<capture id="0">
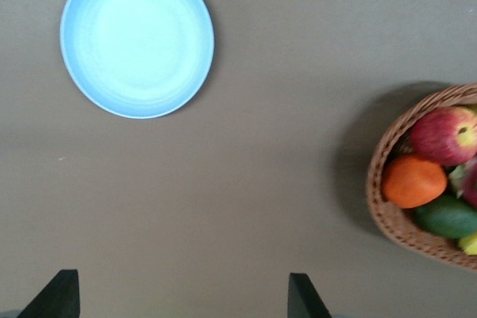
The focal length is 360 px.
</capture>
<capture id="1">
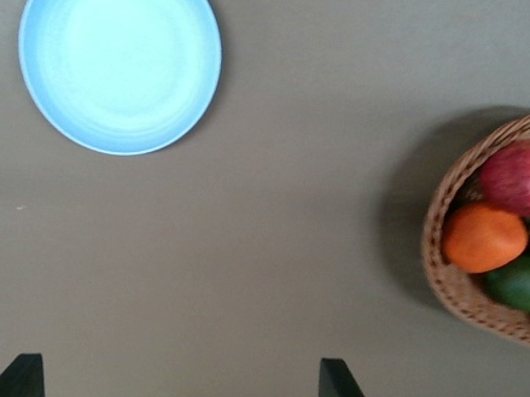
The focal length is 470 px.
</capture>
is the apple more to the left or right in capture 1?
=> right
